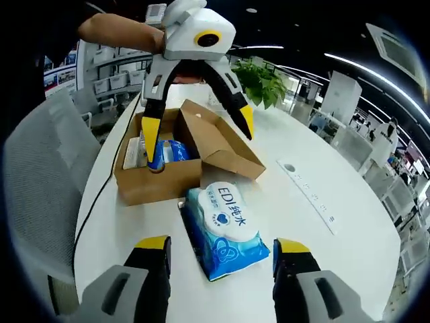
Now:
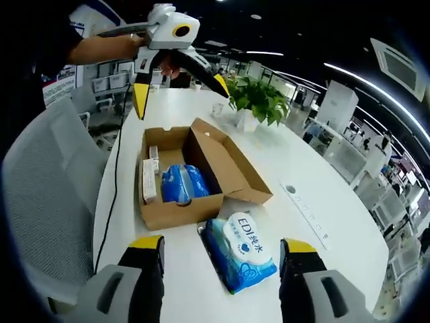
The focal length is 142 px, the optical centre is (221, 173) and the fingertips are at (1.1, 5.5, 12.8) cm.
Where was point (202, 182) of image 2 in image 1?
[185, 154]
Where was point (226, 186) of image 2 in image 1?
[205, 152]
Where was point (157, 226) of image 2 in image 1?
[134, 198]
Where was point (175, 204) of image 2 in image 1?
[149, 170]
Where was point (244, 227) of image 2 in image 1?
[224, 197]
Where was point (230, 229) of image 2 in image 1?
[206, 197]
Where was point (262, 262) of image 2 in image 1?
[245, 238]
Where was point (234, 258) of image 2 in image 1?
[207, 230]
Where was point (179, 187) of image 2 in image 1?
[158, 158]
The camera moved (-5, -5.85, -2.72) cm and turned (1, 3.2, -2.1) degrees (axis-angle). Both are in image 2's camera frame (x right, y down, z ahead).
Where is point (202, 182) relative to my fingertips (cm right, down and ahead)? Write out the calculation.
Match in image 1: (185, 154)
Lens distortion: small
Corrected for the turn = (185, 154) rotated by (-1, -3.2, 2.1) degrees = (177, 155)
Shift in y = 155 − 182 = -27 px
Pixels from centre = 155 − 173 = -18 px
Depth = (focal length × move down − pixels from centre × move ahead) / shift = (142 × (-5.85) − (-18) × (-2.72)) / (-27) = (-830.7 − 48.96) / (-27) = -879.66 / (-27) = 32.6 cm
Right of the camera ≈ -4.5 cm
Down from the camera ≈ 2.0 cm
From the fingertips = (right, down, depth) − fingertips = (-4.5, 2.0, 32.6) − (1.1, 5.5, 12.8) = (-5.6, -3.5, 19.8) cm
Between the fingers? no
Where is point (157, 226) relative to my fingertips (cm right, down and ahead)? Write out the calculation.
Match in image 1: (134, 198)
Lens distortion: too large to triangulate
Depth by eye ≈ 24.7 cm
Right of the camera ≈ -12.7 cm
Down from the camera ≈ 10.5 cm
From the fingertips = (right, down, depth) − fingertips = (-12.7, 10.5, 24.7) − (1.1, 5.5, 12.8) = (-13.8, 5.0, 11.9) cm
Between the fingers? no
